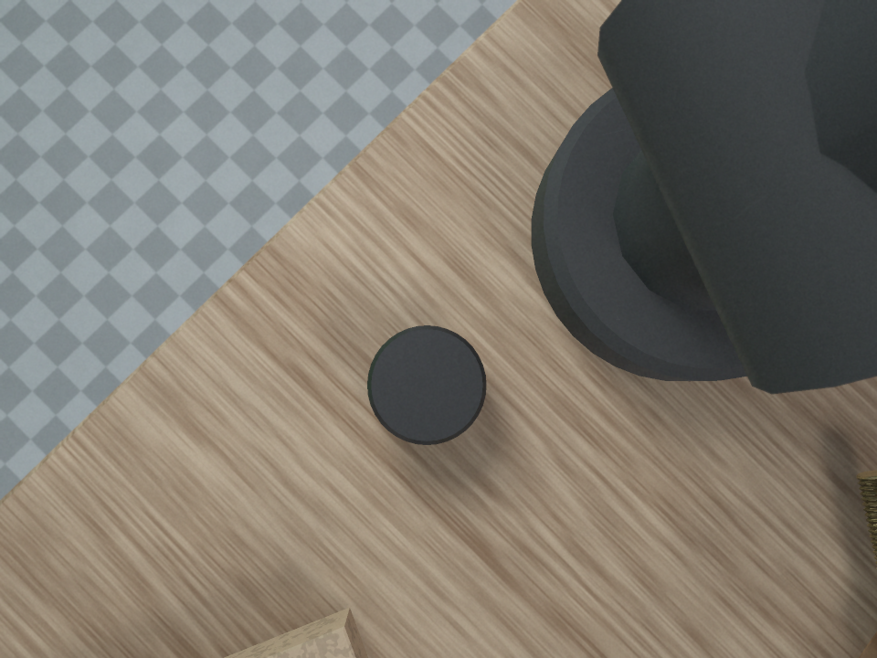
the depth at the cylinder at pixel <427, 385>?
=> 253 mm.
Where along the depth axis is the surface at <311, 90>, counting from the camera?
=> 914 mm.
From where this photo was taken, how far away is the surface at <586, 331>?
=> 255 mm.
